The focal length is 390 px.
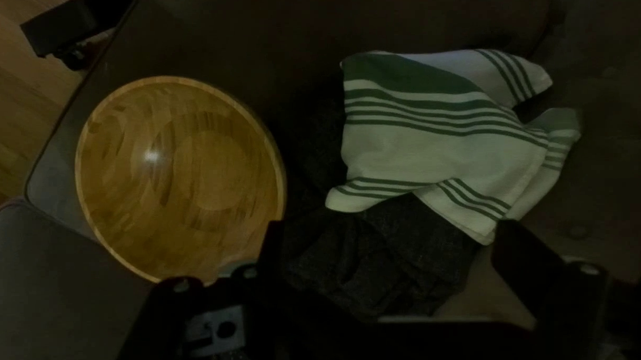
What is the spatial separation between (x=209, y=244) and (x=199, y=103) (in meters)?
0.213

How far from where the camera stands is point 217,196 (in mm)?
615

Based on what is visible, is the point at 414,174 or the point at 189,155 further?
the point at 189,155

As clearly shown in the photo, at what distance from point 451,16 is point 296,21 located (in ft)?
0.779

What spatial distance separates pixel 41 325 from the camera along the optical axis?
2.158ft

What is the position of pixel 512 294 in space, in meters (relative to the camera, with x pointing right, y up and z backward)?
(0.268, -0.160, -0.537)

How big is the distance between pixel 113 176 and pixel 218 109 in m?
0.181

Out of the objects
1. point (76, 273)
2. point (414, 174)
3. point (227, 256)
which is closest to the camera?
point (414, 174)

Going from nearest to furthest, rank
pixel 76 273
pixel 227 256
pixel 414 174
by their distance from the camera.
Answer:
1. pixel 414 174
2. pixel 227 256
3. pixel 76 273

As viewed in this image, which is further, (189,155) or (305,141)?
(189,155)

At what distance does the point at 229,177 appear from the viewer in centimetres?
60.8

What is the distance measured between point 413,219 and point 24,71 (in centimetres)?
103.2

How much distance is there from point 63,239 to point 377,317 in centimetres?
53.5

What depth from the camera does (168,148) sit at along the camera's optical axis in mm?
598

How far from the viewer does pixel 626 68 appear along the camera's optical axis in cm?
54.7

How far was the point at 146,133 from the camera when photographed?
0.570 meters

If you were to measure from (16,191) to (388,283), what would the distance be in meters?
1.029

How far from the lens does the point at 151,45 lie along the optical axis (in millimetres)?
594

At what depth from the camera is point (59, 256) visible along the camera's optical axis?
65.3cm

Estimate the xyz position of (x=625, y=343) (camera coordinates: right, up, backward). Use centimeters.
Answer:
(9.1, -4.9, -11.4)

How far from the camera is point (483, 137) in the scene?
0.520 m

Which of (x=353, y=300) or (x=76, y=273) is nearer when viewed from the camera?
(x=353, y=300)

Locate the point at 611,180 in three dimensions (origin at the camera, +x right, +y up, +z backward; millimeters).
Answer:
(388, -1, -515)
